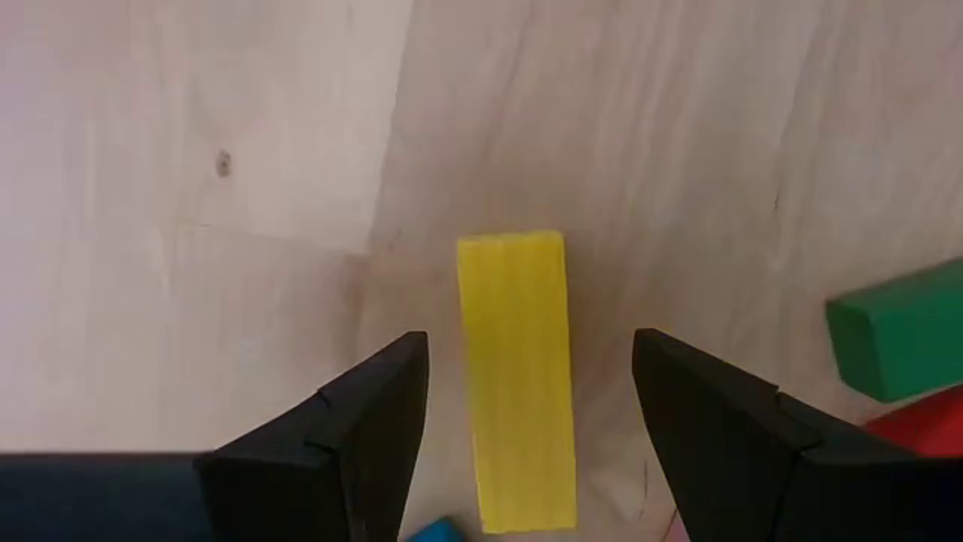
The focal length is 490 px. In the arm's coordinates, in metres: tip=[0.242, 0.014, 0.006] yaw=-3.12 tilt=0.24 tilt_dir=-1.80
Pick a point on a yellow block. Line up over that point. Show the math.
Yellow block: pixel (518, 378)
Going straight down, the gripper lands at: (530, 360)
Gap right in the picture ≈ -0.003 m
Gap up in the picture ≈ -0.003 m
Picture right, in the arm's axes = (cos(yaw), sin(yaw)) = (cos(-3.12), sin(-3.12)) = (-1.000, -0.022)
Picture up, in the arm's axes = (-sin(yaw), cos(yaw)) = (0.022, -1.000)
Move = gap right × picture right + gap up × picture up = -0.003 × (-1.000, -0.022) + (-0.003) × (0.022, -1.000) = (0.003, 0.003) m
Target = tip + move = (0.242, 0.014) + (0.003, 0.003) = (0.245, 0.017) m
Distance to move = √(0.003² + 0.003²) = 0.004 m
Lined up before moving (within 0.02 m)? 0.004 < 0.02, so yes
